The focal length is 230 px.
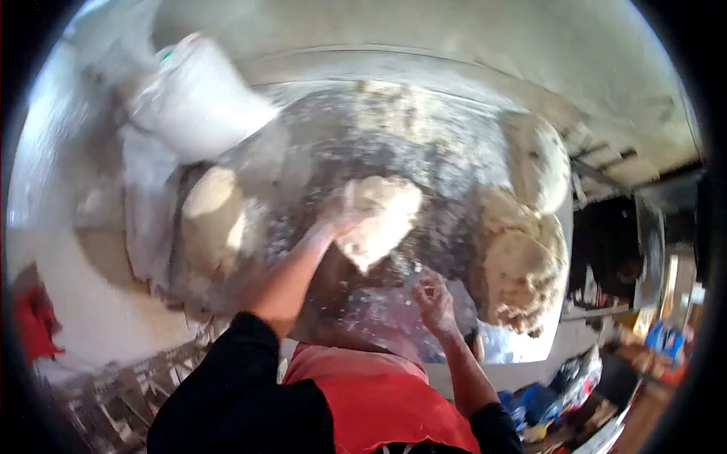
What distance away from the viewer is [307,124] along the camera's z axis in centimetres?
61.9

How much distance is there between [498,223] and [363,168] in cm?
38.0

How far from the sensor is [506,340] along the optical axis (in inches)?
20.33

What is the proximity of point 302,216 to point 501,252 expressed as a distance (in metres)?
0.506

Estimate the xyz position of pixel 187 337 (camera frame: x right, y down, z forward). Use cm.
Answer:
(-80.3, 50.6, 78.9)

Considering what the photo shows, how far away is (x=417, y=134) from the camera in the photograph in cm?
58.6

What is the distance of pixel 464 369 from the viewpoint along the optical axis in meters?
0.342

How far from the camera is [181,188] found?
2.104 feet

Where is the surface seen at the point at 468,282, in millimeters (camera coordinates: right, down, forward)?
(290, 136, 552)

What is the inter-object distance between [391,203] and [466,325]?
37.1cm

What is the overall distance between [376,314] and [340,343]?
12.2 cm

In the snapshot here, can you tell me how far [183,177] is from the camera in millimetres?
649

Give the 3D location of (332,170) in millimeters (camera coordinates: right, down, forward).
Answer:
(-71, -166, 633)

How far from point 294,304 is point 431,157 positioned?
1.605 feet

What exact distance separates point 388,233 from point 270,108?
528mm

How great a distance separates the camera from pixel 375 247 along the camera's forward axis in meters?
0.498

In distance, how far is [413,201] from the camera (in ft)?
1.650

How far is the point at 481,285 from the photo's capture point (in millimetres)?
540
